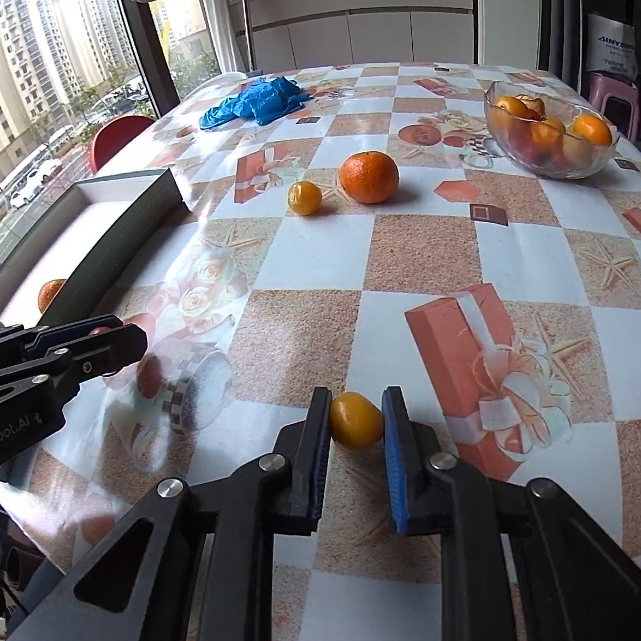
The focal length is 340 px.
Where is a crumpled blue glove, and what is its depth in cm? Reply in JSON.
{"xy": [255, 101], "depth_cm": 34.0}
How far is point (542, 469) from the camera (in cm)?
10.9
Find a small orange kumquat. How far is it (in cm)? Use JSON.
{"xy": [355, 420], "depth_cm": 10.7}
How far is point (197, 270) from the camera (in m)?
0.200
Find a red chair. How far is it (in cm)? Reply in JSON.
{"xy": [113, 137], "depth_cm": 73.6}
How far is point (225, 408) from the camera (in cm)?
14.1
